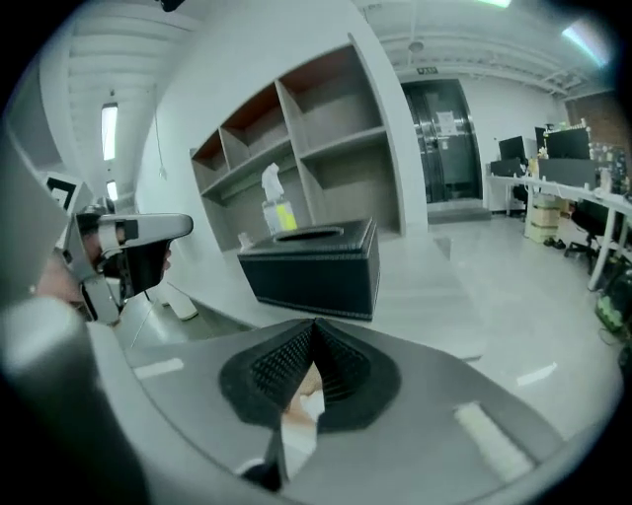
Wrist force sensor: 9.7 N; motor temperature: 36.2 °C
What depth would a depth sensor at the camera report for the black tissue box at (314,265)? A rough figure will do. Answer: Around 6 inches.
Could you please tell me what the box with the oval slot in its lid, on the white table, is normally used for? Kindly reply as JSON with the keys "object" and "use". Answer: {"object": "tissue box", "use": "holding and dispensing tissues"}
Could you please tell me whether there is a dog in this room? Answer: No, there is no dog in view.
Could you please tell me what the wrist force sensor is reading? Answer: It reads 9.7 N.
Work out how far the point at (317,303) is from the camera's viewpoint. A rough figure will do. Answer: It's 7 inches away.
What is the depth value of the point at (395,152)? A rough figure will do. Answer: 12 inches from the camera.
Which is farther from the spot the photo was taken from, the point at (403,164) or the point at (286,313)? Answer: the point at (403,164)
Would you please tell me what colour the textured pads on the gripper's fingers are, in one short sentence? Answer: The textured pads on the gripper's fingers are black.
